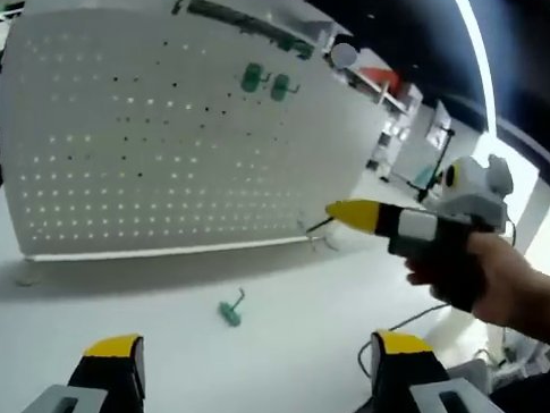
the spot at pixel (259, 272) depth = 17.5in.
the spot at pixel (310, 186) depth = 19.9in.
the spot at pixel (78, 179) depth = 9.6in.
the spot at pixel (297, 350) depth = 12.6in.
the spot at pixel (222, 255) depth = 17.7in.
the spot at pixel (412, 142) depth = 175.7in.
